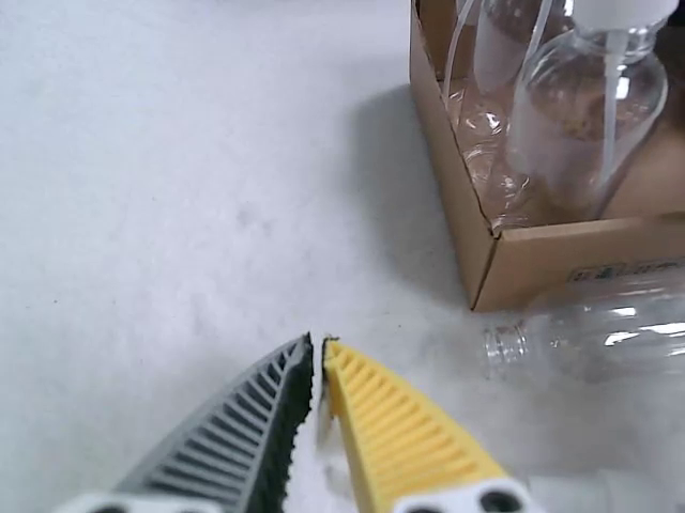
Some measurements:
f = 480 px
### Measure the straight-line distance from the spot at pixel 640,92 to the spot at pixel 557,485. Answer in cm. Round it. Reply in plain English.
distance from the spot at pixel 640,92 to the spot at pixel 557,485 is roughly 13cm

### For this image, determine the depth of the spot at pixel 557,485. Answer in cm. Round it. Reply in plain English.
The camera is separated from the spot at pixel 557,485 by 16cm.

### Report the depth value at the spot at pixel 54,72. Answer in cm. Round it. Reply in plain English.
From the lens, the spot at pixel 54,72 is about 31cm away.

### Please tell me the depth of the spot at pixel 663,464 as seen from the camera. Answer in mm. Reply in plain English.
Measured from the camera, the spot at pixel 663,464 is 162mm away.

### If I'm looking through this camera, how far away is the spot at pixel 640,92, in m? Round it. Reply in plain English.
In this image, the depth of the spot at pixel 640,92 is roughly 0.13m.

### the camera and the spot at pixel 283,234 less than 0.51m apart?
Yes.

